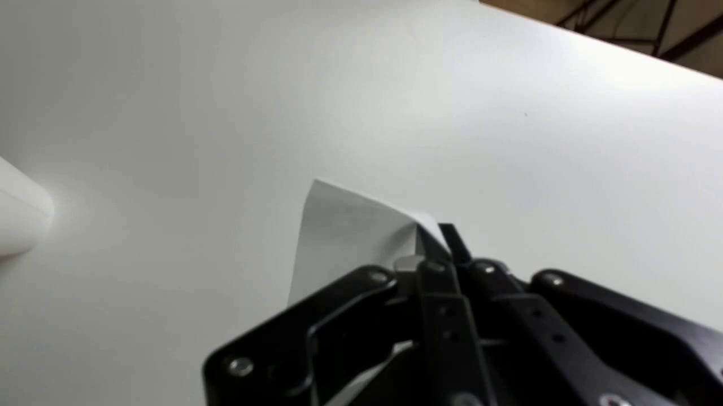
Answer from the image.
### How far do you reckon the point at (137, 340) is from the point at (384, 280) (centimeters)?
Around 27.1 centimeters, point to point.

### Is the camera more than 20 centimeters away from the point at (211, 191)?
yes

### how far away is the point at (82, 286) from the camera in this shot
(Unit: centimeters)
I'd estimate 31.0 centimeters.

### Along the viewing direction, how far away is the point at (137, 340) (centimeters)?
Close to 30.9 centimeters.

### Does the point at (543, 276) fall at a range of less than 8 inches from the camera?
yes

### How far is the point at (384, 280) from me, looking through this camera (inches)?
Maybe 4.7 inches.

